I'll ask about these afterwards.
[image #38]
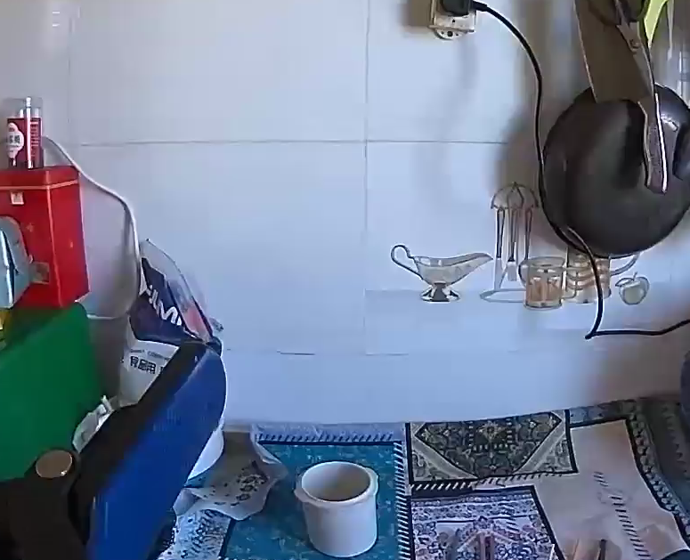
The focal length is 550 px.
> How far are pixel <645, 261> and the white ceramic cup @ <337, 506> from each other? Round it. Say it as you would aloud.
Fifty-four centimetres.
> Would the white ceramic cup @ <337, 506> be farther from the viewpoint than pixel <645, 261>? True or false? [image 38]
False.
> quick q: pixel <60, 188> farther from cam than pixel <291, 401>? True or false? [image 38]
False.
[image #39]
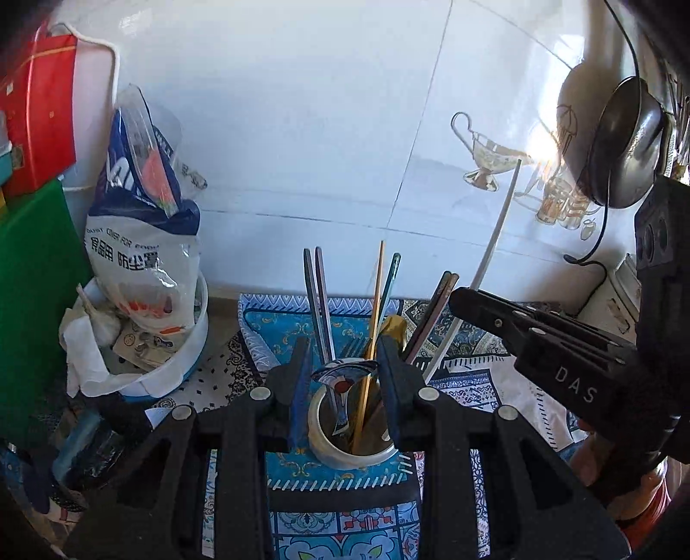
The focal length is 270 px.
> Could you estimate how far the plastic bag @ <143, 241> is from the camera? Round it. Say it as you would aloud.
Seventeen centimetres.
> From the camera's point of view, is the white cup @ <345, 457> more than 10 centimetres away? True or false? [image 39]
True.
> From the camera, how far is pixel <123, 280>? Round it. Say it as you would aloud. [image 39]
Eighteen centimetres.
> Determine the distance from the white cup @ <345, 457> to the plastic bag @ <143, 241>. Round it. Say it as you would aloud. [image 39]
Twenty-four centimetres.
